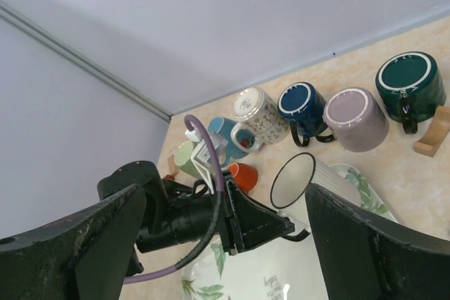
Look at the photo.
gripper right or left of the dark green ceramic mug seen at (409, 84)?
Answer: Left.
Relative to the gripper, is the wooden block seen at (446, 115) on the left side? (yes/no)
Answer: No.
